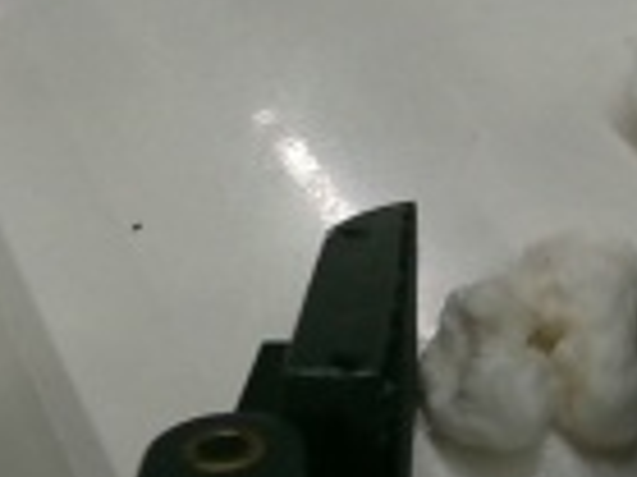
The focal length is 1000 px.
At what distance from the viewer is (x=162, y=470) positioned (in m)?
0.065

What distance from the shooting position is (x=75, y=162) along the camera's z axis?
0.134 meters

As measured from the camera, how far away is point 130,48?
144 millimetres

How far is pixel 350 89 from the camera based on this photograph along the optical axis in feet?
0.444

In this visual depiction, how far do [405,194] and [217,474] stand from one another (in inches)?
2.59

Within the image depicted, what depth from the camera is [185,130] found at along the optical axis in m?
0.135

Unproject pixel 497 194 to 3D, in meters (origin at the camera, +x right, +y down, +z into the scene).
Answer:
(0.023, -0.005, 0.122)

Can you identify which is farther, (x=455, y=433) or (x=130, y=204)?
(x=130, y=204)

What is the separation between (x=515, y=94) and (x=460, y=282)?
0.098 ft

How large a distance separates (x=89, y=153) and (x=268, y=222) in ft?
0.088

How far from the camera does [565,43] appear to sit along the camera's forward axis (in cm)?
13.5

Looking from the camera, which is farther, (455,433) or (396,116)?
(396,116)

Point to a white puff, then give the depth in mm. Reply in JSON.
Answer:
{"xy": [543, 341], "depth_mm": 93}

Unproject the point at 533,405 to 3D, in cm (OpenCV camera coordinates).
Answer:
(2.2, 1.7, 10.1)

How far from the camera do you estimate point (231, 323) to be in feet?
0.388

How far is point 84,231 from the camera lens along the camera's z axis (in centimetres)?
12.8

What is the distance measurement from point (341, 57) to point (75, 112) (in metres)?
0.037
